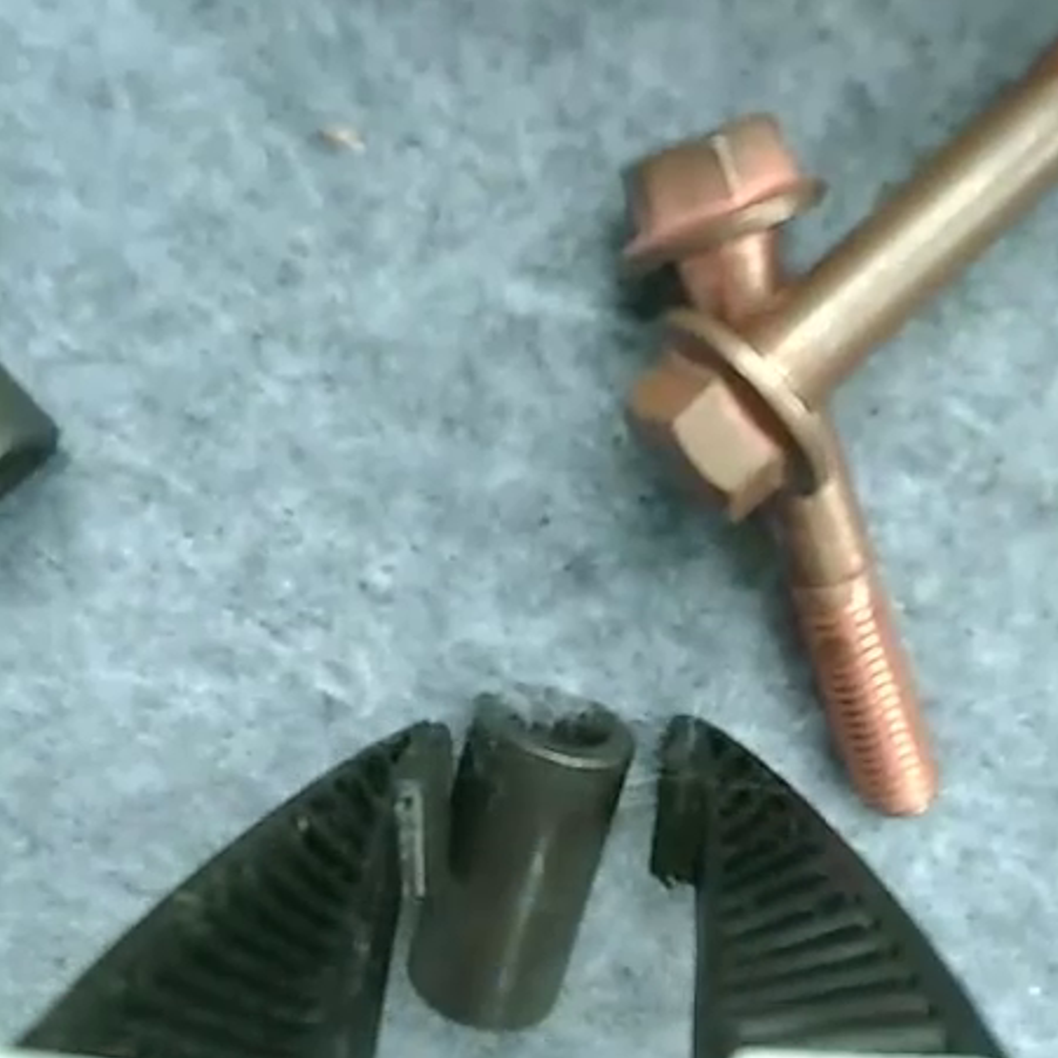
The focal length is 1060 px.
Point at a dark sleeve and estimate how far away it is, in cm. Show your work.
Position in the image: (521, 862)
Endpoints: (447, 841), (593, 884)
Size in pixels = √((593 - 447)² + (884 - 841)²) = 152 px
Physical size ≈ 1.7 cm
Distance = focal length × physical size / size in pixels = 1060 × 1.7 / 152 = 11.9 cm
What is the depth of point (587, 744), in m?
0.12
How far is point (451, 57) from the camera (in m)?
0.10
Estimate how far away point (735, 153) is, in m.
0.09
